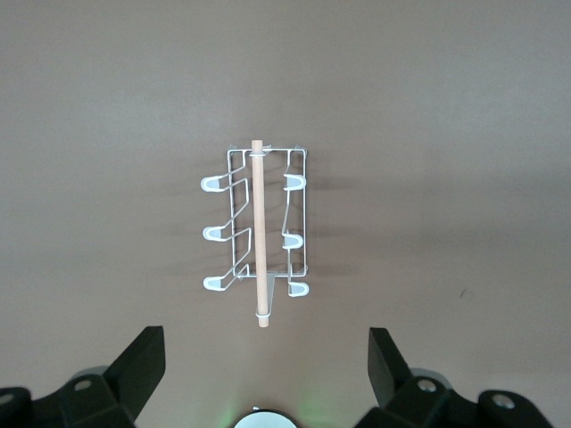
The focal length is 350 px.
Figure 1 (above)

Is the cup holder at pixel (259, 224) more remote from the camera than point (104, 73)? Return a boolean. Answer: False
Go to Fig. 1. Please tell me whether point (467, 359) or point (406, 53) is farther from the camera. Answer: Point (467, 359).
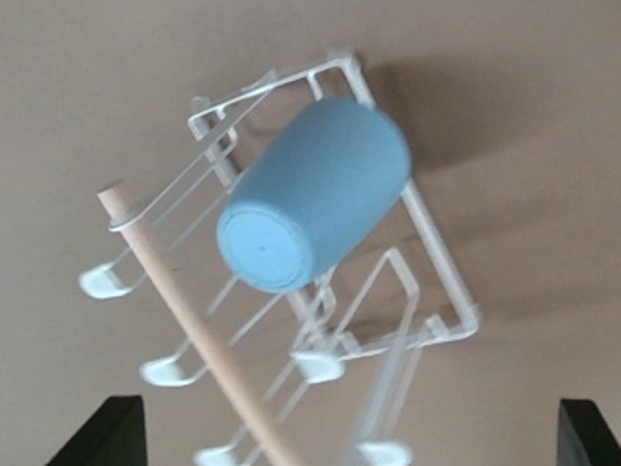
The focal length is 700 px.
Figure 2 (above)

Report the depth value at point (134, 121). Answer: 21.3 inches.
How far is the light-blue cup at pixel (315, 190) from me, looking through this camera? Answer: 13.3 inches.
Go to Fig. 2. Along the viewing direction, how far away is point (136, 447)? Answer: 6.2 inches.
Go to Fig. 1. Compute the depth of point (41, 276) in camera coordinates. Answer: 25.6 inches.
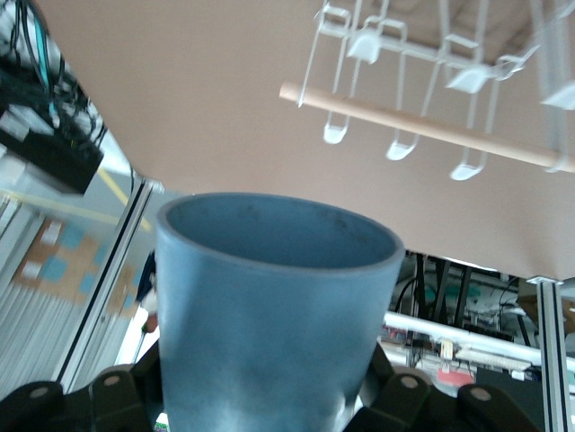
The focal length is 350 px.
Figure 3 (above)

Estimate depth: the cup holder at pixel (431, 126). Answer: 11.0 inches.
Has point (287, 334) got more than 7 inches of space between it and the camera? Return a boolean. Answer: False
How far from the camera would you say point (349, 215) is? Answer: 5.6 inches.
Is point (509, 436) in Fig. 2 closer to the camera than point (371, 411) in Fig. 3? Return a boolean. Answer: False
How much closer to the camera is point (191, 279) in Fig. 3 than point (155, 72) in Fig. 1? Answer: 18.8 inches.
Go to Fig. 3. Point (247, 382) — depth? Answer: 3.9 inches.
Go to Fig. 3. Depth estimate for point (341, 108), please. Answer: 11.0 inches.
